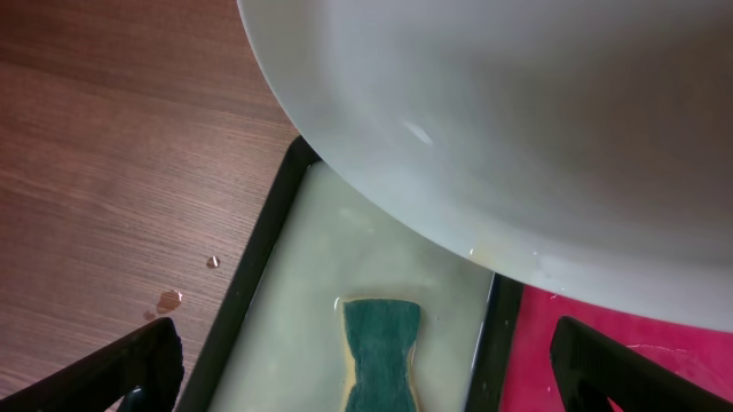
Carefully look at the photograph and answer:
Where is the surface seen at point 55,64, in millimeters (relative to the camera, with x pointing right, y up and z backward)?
(-287, 131, -339)

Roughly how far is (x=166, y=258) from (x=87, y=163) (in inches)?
4.43

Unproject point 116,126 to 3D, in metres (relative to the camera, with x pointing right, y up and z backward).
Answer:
(-0.219, 0.070, -0.322)

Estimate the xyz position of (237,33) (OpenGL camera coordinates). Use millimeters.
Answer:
(-125, 167, -356)

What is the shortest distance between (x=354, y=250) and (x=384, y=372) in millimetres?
92

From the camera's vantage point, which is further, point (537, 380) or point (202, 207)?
point (202, 207)

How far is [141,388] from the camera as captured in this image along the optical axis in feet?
0.268

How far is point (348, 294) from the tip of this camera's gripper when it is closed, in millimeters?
189

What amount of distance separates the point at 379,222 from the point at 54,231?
0.259 m

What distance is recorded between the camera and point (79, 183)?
1.000ft

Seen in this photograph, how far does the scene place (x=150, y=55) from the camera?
0.345 metres

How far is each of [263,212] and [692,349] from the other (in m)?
0.334

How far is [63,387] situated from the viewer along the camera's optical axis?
6.2 cm

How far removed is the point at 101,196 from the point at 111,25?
6.95 inches

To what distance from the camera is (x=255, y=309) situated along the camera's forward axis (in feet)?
0.906

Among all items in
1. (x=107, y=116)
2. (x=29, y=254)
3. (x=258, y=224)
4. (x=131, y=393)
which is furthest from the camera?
(x=107, y=116)

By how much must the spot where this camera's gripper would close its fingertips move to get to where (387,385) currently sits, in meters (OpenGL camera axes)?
(0.014, -0.081, -0.142)

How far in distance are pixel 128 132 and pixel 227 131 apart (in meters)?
0.085

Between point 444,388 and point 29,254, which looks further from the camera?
point 29,254

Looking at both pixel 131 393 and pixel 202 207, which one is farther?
pixel 202 207

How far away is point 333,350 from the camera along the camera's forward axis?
0.882 ft

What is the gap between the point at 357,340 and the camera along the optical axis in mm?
245

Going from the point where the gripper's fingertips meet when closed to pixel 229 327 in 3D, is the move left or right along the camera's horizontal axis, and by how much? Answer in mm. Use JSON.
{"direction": "left", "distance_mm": 94}

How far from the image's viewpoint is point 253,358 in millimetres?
266

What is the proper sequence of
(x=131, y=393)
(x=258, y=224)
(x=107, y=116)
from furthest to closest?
(x=107, y=116)
(x=258, y=224)
(x=131, y=393)

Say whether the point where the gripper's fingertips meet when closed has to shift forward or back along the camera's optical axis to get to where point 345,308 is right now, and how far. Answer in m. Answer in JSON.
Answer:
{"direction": "forward", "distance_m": 0.157}

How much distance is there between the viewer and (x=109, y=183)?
0.306 meters
